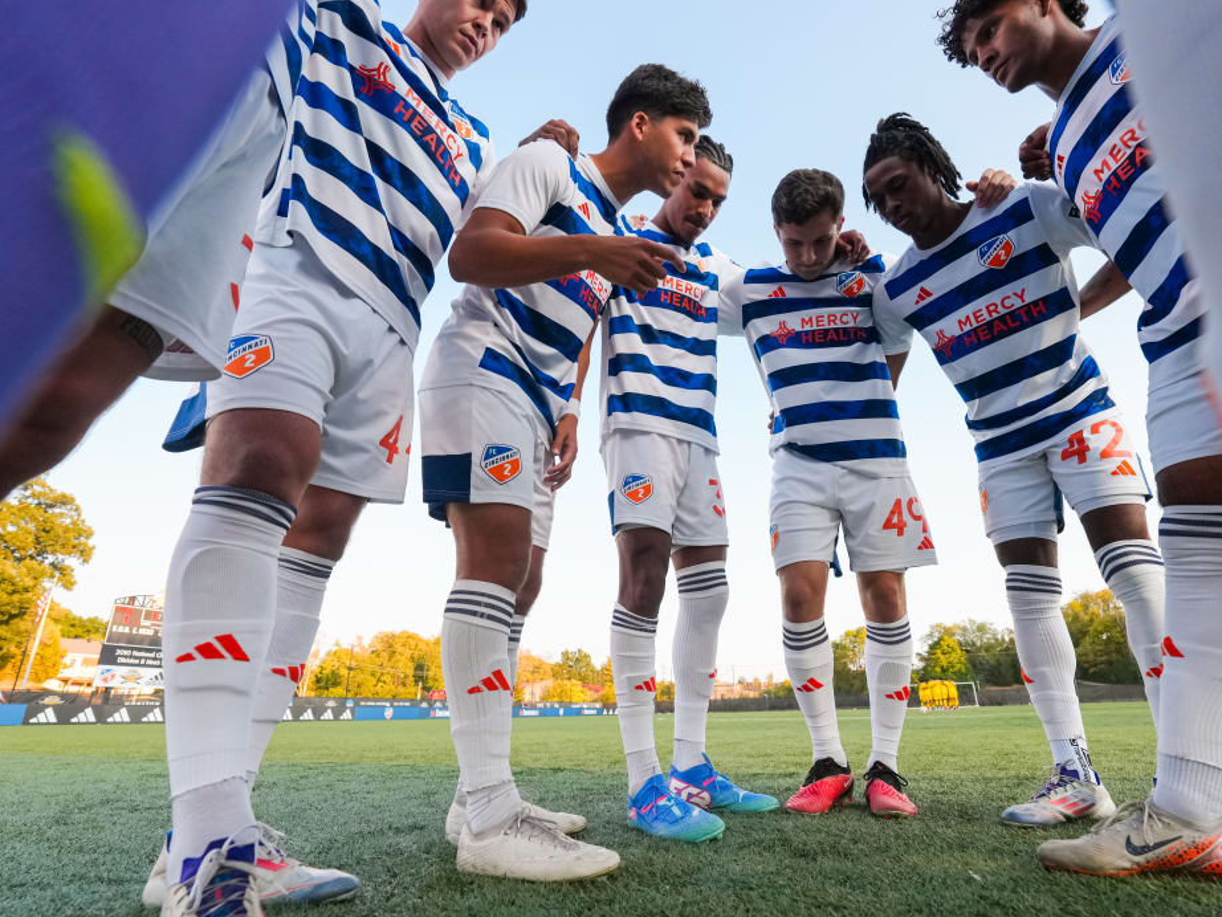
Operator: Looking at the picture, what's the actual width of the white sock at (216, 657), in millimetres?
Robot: Somewhere near 121 millimetres.
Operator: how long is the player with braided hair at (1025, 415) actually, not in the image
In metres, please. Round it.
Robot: Approximately 1.58 metres.
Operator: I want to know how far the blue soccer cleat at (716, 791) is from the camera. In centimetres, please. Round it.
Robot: It's roughly 207 centimetres from the lens.
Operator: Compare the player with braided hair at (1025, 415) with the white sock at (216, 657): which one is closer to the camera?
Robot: The white sock sits closer.
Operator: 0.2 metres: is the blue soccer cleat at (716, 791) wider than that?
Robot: No
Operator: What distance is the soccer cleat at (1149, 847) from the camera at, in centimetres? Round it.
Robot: That's 126 centimetres.
